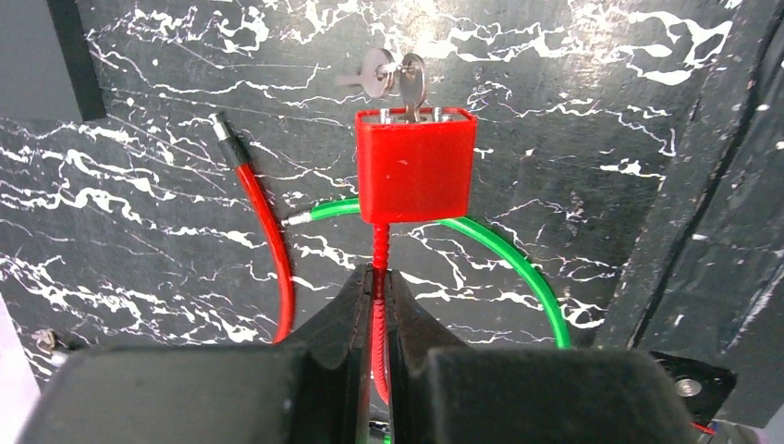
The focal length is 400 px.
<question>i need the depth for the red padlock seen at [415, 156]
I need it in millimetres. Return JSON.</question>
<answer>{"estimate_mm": 110}</answer>
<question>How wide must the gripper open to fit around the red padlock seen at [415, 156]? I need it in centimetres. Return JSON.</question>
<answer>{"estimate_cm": 3}</answer>
